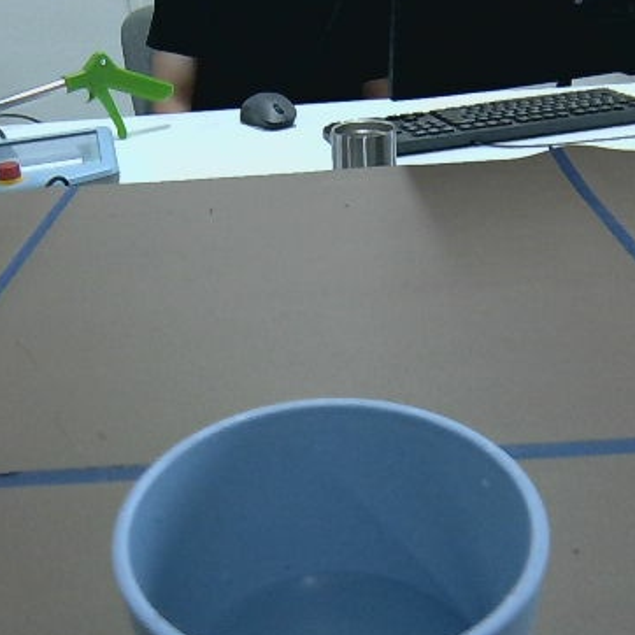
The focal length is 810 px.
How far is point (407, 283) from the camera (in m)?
0.483
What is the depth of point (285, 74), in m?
1.427
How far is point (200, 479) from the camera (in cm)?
17.7
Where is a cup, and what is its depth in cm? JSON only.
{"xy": [328, 562], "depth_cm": 20.1}
